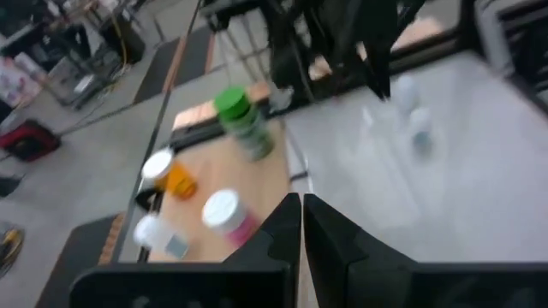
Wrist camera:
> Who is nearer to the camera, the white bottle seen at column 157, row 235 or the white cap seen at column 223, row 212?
The white cap.
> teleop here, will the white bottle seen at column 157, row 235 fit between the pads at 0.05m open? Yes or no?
Yes.
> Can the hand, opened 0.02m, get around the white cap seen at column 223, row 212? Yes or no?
No.
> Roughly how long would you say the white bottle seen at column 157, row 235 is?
0.063m.
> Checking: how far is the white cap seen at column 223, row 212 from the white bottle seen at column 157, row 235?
0.104m.
